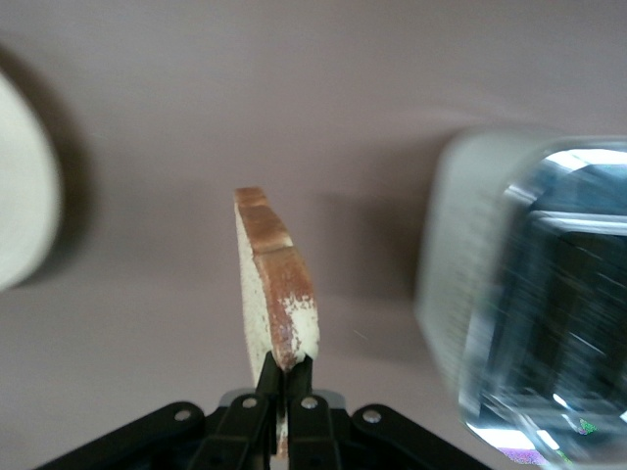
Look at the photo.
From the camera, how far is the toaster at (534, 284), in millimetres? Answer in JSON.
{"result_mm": 260}

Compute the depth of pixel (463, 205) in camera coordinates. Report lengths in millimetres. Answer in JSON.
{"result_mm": 315}

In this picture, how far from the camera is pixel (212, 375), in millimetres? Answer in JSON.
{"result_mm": 506}

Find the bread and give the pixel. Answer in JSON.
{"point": [279, 290]}

